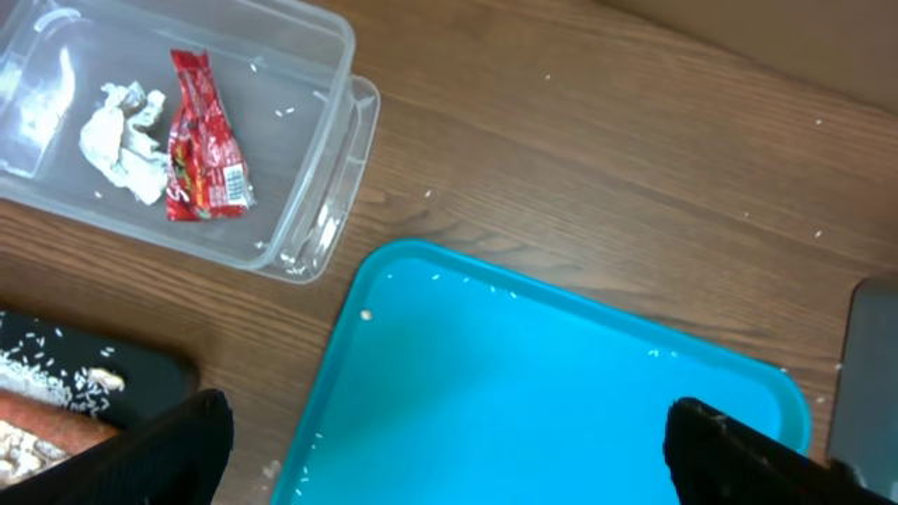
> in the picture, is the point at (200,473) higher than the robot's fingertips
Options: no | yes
no
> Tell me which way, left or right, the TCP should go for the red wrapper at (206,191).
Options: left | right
left
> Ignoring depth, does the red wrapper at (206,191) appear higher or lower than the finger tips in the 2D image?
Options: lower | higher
higher
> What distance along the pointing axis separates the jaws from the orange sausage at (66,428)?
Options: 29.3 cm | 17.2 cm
17.2 cm
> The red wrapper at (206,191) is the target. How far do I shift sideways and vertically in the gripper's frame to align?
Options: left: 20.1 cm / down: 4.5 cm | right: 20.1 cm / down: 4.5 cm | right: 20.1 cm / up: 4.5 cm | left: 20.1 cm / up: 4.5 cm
left: 20.1 cm / down: 4.5 cm
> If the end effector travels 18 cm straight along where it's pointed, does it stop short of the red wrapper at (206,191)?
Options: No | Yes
Yes
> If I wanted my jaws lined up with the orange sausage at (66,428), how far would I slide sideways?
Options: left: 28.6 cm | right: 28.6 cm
left: 28.6 cm
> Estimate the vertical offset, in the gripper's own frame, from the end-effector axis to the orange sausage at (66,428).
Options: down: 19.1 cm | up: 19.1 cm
down: 19.1 cm
